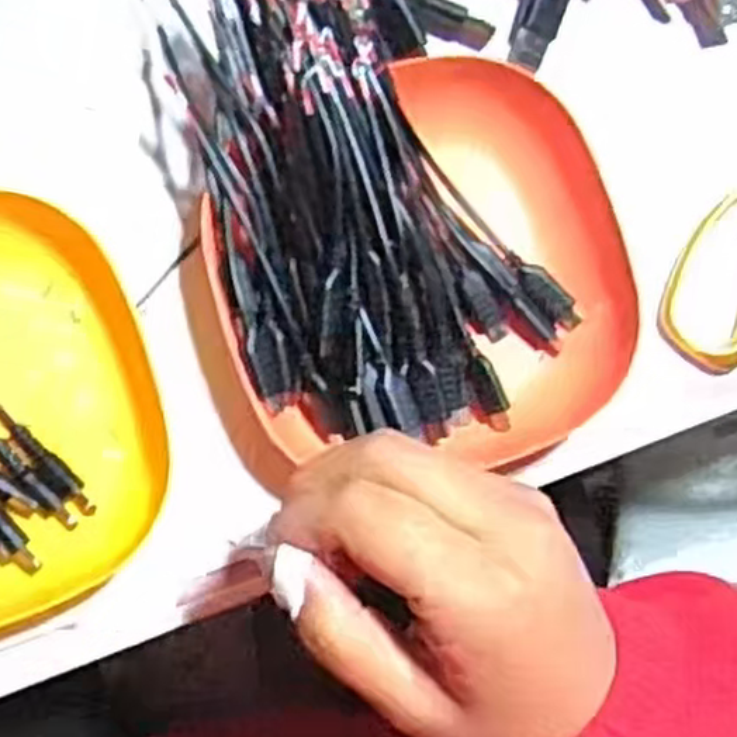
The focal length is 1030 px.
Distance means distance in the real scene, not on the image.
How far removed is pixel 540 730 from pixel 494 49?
0.817 ft

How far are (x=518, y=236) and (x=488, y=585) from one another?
14.8cm

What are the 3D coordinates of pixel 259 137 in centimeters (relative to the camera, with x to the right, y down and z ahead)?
(-3.6, -7.7, 34.6)

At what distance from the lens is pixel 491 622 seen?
0.27 m

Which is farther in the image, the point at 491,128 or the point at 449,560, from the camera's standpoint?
the point at 491,128

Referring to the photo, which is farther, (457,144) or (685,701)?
(457,144)

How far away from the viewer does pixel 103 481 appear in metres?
0.37

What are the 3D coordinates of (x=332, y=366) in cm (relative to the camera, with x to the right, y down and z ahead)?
(-1.2, -0.1, 35.0)

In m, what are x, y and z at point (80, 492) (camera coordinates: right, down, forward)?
(-0.100, 0.044, 0.363)

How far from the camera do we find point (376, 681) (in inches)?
11.18

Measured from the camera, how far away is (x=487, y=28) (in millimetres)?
387

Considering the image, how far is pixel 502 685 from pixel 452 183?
0.586 ft

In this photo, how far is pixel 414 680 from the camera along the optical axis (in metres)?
0.28

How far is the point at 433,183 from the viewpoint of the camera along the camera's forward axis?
36.5 centimetres

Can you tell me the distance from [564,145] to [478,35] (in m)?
0.06

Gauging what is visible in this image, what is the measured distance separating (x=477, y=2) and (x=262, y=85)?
0.10 m

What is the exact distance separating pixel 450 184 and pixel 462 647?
17.1cm

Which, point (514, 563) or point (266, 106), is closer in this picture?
point (514, 563)

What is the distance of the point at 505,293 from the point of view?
370mm

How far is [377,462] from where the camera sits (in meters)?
0.29

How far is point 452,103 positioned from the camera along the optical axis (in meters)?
0.36
